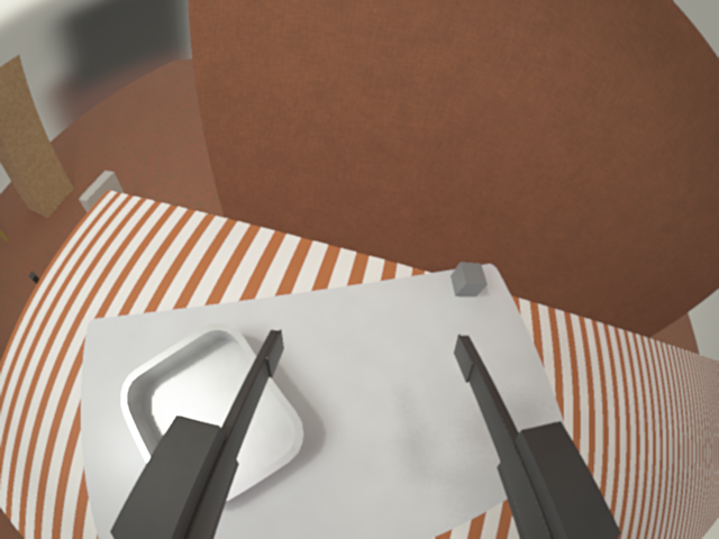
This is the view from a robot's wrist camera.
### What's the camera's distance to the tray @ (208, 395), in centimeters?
In this image, the depth of the tray @ (208, 395) is roughly 20 cm.

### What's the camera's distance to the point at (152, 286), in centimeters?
The distance between the camera and the point at (152, 286) comes out to 25 cm.

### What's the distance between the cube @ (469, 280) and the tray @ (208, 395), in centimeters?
The Euclidean distance from the cube @ (469, 280) to the tray @ (208, 395) measures 28 cm.

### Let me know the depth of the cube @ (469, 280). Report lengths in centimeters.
The scene depth at the cube @ (469, 280) is 28 cm.

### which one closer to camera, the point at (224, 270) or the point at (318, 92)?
Weighing the point at (224, 270) against the point at (318, 92) for camera distance, the nearer is the point at (224, 270).

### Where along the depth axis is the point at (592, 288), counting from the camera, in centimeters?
The distance from the camera to the point at (592, 288) is 66 cm.

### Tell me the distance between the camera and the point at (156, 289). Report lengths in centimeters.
The scene depth at the point at (156, 289) is 25 cm.

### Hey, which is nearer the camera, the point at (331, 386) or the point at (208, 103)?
In the comparison between the point at (331, 386) and the point at (208, 103), the closer to the camera is the point at (331, 386).

